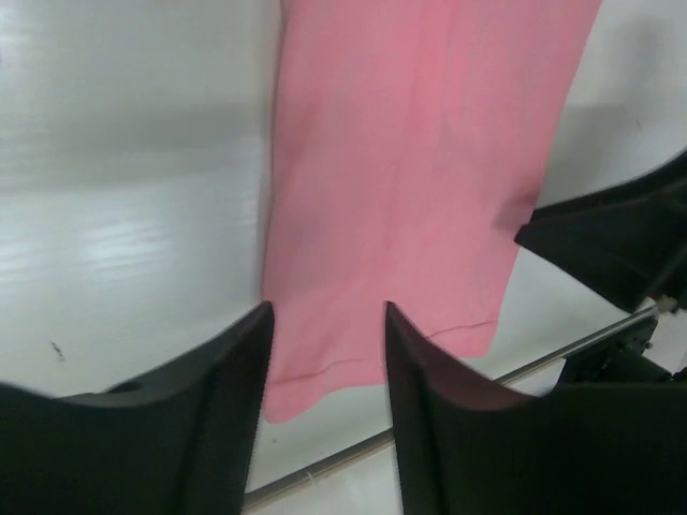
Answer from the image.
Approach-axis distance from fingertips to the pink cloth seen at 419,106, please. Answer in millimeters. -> Around 129 mm
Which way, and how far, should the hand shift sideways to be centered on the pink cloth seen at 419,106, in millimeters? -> Right 46 mm
